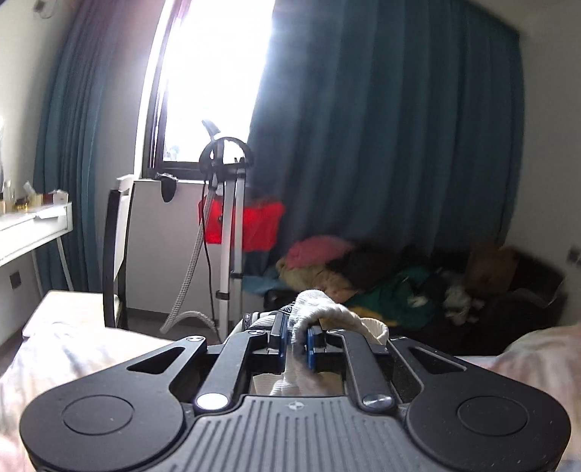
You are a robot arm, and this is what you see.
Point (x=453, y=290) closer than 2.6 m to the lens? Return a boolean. true
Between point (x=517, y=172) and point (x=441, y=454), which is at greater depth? point (x=517, y=172)
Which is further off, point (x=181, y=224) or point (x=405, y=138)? point (x=181, y=224)
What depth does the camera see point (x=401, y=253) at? 1.18 m
